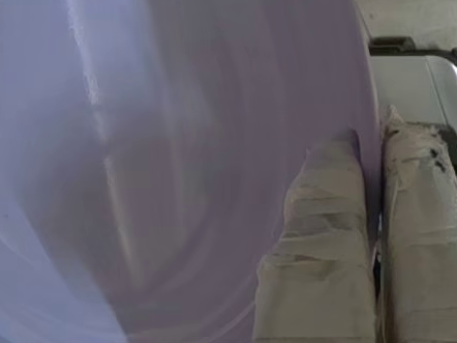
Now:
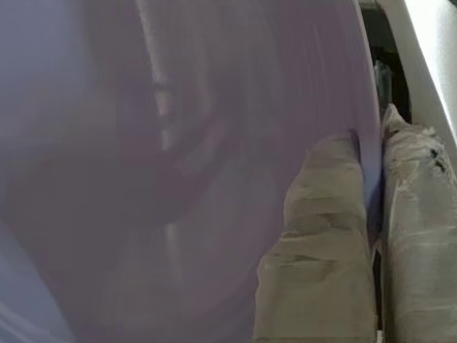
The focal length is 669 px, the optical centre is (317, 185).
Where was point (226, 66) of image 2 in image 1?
moved
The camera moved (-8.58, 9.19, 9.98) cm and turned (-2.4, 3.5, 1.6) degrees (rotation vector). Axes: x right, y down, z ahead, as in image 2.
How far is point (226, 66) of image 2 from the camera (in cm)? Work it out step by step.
Same point in image 1: it moved, so can't triangulate
Estimated depth ≈ 16.6 cm
